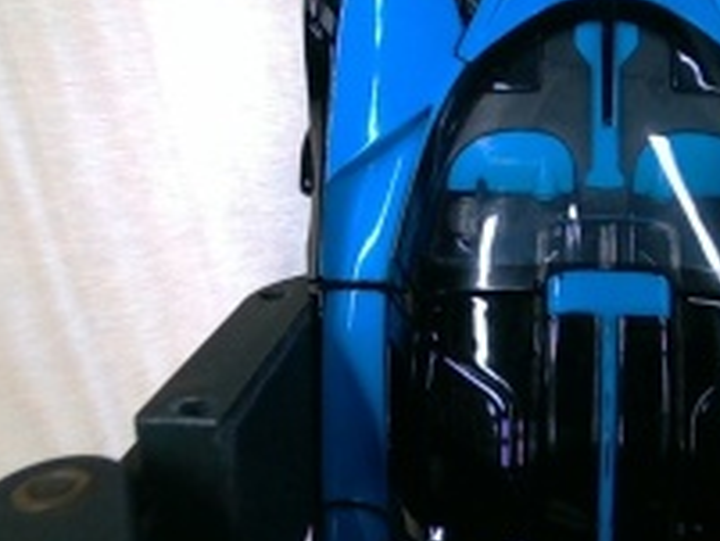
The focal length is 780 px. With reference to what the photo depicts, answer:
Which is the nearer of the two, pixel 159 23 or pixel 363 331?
pixel 363 331

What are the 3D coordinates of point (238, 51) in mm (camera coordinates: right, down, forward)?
(-17, -33, 122)

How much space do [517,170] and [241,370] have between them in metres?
0.031

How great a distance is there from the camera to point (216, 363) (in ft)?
0.242

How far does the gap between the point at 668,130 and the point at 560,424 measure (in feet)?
0.095

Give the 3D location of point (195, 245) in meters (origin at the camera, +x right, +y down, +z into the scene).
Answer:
(-0.023, -0.004, 0.122)

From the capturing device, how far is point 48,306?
0.414ft

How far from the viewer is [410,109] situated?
0.076 m

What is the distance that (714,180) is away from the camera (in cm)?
6.7

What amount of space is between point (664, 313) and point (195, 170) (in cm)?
7.8

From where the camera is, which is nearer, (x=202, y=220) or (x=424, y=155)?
(x=424, y=155)

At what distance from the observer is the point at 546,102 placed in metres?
0.072

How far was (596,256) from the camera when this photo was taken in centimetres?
6.8

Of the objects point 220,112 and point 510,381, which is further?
point 220,112

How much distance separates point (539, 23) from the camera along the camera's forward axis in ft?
0.238

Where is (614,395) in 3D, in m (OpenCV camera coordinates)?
(0.022, 0.011, 0.065)

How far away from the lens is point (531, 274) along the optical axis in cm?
7.0

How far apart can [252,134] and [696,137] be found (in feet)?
0.231

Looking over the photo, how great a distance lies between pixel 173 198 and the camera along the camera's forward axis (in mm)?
123
